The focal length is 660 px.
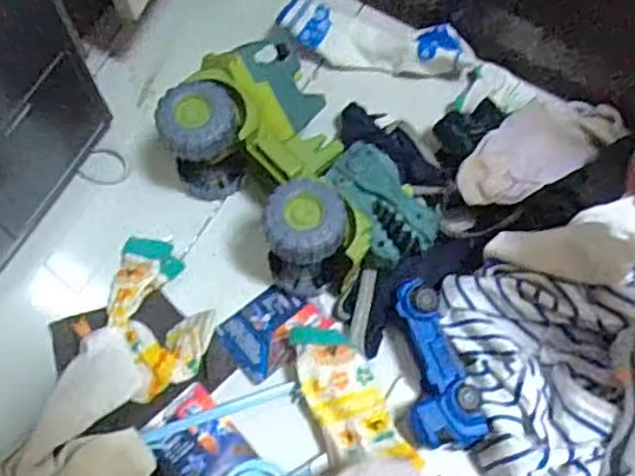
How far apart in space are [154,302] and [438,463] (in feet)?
0.85

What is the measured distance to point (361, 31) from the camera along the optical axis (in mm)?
644

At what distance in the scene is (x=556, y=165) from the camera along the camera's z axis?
1.788ft

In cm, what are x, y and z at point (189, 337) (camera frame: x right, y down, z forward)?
(-9.9, 7.6, 50.7)

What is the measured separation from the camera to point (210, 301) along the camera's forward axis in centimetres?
54.5

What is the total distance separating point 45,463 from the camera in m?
0.47

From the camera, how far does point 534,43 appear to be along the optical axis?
0.59 metres

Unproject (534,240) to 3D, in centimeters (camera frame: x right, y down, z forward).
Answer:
(16.1, 0.2, 49.1)

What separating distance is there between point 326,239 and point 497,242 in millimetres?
135

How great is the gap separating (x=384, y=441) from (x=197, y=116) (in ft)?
0.91

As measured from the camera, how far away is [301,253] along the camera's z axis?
456mm

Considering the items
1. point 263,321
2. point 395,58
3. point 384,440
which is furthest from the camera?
point 395,58

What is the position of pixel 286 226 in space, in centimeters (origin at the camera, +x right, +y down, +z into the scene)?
(-2.1, -0.8, 45.8)

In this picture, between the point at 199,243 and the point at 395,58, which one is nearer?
the point at 199,243

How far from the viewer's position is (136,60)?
2.099 ft

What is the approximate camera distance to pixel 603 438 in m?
0.47

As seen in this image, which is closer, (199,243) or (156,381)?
(156,381)

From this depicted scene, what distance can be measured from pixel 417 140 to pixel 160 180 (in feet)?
0.76

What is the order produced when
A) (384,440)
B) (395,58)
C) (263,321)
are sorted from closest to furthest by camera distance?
(384,440) < (263,321) < (395,58)

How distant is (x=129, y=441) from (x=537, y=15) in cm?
48.5

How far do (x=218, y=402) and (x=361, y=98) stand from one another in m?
0.31

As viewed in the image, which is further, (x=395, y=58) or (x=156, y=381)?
(x=395, y=58)

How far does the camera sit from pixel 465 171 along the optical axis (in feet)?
1.73
